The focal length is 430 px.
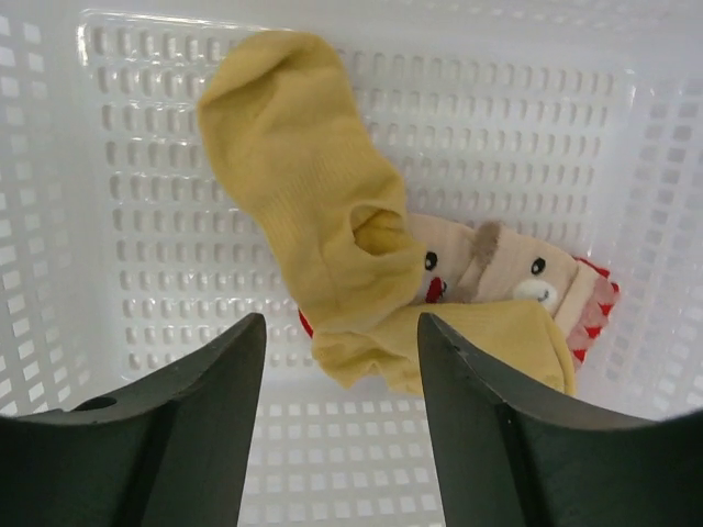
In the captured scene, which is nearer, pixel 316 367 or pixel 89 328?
pixel 89 328

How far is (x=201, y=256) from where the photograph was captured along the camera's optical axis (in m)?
0.221

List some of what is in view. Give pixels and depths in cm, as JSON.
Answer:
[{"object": "yellow sock", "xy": [308, 187], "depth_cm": 19.2}, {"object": "patterned sock", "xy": [516, 280], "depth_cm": 22.3}, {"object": "basket", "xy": [527, 110], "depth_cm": 22.1}]

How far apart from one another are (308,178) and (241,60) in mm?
54

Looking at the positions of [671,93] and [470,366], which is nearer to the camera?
[470,366]

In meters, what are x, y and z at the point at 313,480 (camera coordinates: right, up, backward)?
(-0.019, -0.110, -0.220)

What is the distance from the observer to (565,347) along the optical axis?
22.6cm

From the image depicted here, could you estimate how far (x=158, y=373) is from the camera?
9.3cm

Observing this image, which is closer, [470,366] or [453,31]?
[470,366]

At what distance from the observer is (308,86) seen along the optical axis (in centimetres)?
18.4

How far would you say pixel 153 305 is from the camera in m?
0.224

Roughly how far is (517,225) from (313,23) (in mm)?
149

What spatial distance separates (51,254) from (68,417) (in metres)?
0.155

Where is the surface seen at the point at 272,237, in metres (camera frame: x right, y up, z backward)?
(-0.035, 0.013, -0.192)

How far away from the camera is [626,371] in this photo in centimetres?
23.9

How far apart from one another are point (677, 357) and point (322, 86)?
0.714 ft

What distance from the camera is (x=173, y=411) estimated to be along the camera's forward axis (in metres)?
0.071

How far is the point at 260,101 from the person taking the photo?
0.182m
